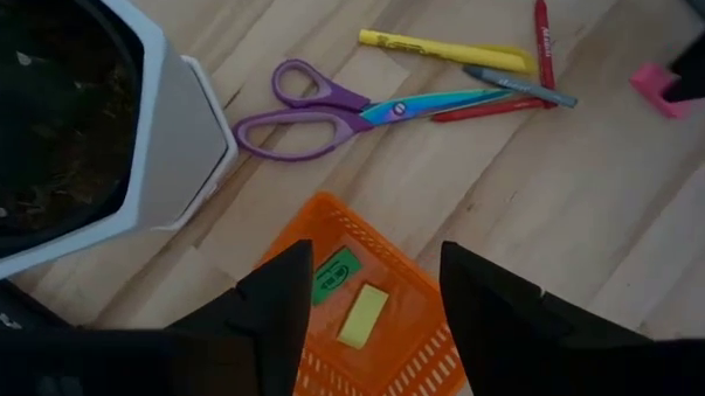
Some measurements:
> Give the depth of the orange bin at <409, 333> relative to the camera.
29.4 centimetres.
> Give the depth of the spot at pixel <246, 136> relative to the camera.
27.7 centimetres.
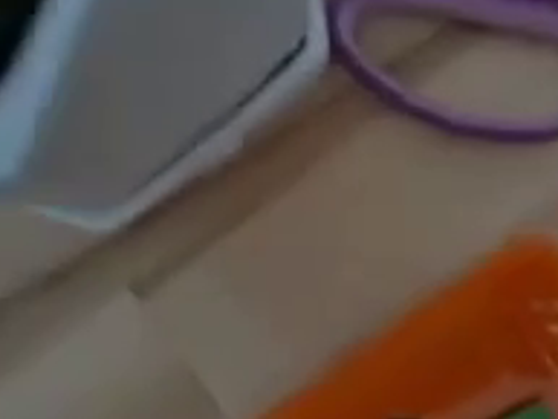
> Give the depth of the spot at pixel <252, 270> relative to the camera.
26.0 centimetres.
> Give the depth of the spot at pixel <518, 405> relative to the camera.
24.3 centimetres.
